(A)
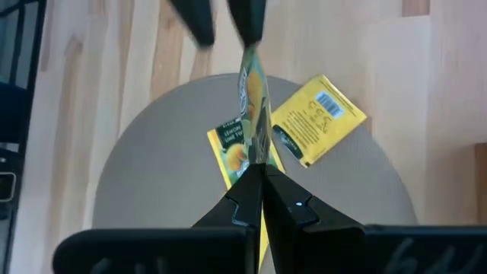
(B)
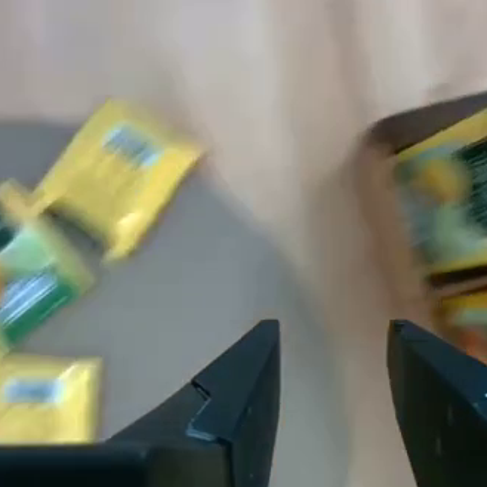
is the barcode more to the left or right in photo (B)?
Left

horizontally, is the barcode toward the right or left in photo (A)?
Right

